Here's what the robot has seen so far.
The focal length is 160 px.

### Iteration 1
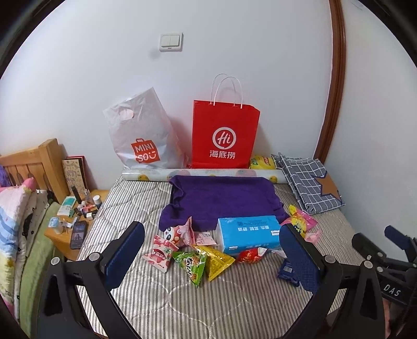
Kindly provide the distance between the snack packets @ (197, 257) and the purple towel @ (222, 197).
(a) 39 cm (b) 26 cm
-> (b)

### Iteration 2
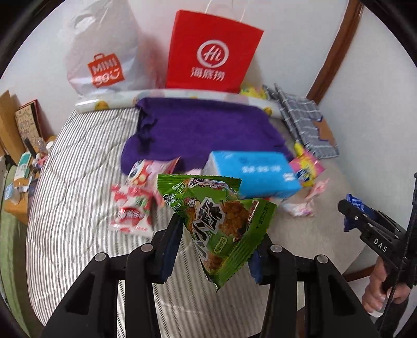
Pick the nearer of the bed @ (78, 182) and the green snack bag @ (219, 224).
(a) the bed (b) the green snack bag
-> (b)
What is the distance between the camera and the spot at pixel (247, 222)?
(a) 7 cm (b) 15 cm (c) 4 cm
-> (a)
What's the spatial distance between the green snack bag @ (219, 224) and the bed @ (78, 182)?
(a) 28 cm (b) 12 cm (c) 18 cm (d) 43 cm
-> (a)

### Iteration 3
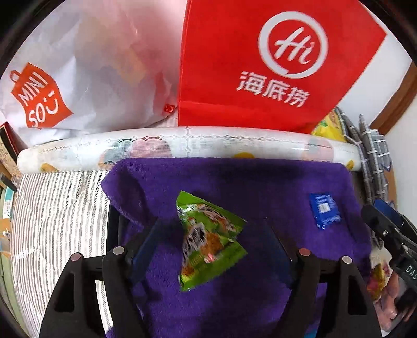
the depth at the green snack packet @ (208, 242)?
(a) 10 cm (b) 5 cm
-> (a)
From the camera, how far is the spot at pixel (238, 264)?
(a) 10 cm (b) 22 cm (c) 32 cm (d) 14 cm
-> (d)
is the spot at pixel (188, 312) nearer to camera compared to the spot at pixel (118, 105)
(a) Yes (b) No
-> (a)
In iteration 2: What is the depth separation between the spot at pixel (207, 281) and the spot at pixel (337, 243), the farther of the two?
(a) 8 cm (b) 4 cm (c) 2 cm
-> (a)
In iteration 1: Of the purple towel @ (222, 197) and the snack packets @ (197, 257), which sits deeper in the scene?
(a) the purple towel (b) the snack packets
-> (a)
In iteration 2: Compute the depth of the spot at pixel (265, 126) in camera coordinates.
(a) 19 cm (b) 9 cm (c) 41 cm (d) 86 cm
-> (c)
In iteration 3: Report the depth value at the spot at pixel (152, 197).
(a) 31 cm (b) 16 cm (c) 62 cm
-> (b)
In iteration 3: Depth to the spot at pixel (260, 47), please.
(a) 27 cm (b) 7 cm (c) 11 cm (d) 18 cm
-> (c)
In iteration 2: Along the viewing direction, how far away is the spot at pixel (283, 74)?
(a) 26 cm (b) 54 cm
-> (b)
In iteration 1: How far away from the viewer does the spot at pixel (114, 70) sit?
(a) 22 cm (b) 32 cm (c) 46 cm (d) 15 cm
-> (c)
